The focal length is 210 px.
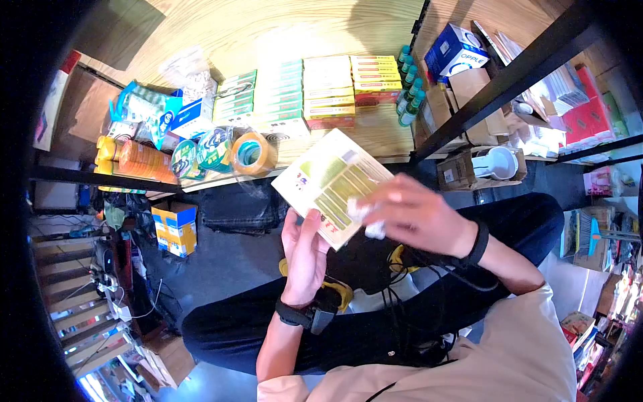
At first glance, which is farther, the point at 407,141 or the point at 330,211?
the point at 407,141

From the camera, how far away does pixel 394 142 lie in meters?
0.61

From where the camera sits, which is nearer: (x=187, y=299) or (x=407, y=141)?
(x=407, y=141)

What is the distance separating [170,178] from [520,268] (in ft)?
3.57

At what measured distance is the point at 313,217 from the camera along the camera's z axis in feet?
0.90

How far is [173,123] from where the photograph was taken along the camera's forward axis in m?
0.43

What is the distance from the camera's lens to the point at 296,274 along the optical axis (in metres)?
0.28

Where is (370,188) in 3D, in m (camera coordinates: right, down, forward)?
(0.040, -0.032, 0.300)

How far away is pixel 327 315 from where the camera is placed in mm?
294

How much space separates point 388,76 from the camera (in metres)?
0.48

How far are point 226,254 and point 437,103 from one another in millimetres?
915

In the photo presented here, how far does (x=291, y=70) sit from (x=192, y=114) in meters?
0.32

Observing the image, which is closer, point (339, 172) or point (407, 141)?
point (339, 172)

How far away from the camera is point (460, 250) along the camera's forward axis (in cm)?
24.5

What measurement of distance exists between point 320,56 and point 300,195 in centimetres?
46.8

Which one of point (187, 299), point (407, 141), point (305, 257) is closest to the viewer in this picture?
point (305, 257)

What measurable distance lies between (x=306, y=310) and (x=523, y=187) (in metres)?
0.96

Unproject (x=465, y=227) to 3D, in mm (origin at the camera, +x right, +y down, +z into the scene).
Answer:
(170, 24, 249)

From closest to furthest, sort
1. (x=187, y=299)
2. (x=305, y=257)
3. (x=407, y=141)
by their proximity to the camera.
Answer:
(x=305, y=257) → (x=407, y=141) → (x=187, y=299)

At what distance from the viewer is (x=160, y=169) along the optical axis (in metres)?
0.56

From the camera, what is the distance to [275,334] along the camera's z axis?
11.34 inches

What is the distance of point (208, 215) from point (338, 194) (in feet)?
2.31

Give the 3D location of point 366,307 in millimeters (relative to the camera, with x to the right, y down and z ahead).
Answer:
(77, 318, 618)
